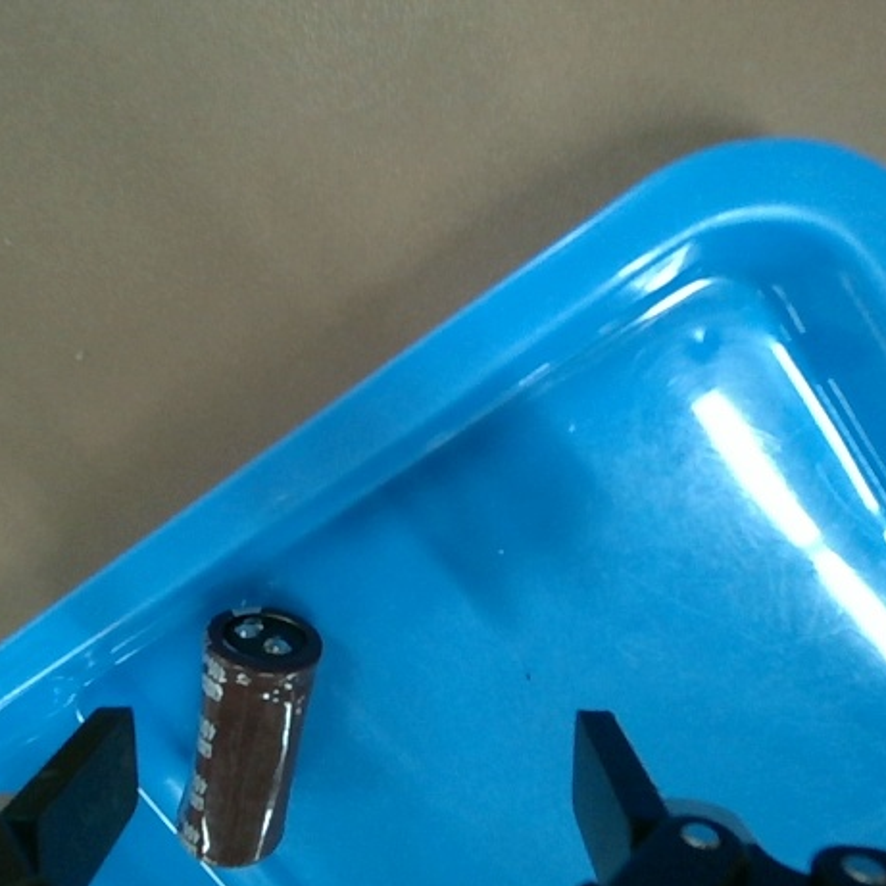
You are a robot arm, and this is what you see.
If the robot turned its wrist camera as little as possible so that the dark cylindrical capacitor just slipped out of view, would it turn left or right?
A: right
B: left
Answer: A
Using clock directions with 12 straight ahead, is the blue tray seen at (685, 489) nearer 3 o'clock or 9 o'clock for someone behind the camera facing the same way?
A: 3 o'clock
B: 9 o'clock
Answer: A
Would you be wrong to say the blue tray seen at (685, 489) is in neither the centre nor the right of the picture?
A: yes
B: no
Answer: A
